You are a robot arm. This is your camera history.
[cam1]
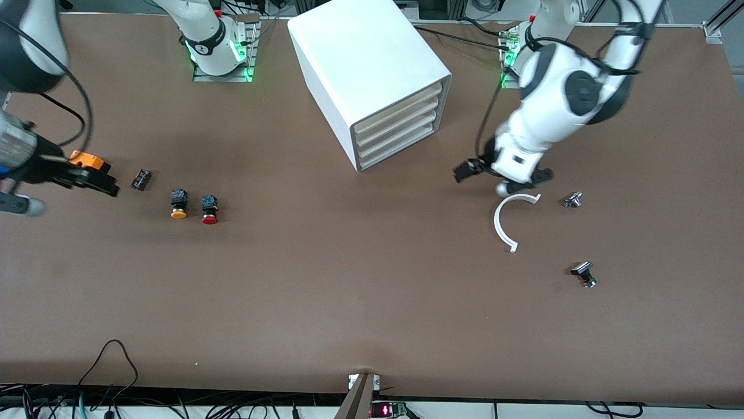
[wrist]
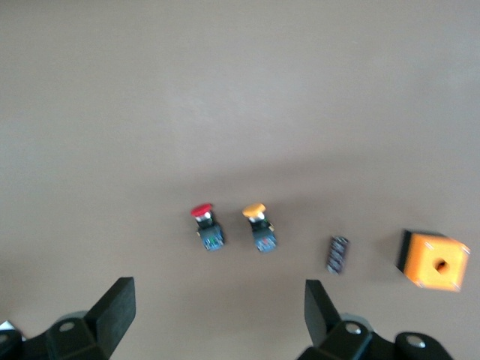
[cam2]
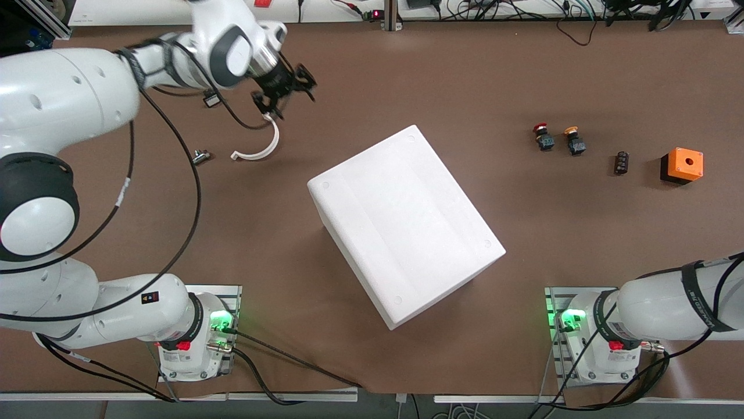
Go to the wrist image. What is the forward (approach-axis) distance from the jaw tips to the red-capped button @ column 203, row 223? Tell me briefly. 33.8 centimetres forward.
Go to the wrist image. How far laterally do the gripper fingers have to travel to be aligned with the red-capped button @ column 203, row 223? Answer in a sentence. That's 5.3 centimetres left.
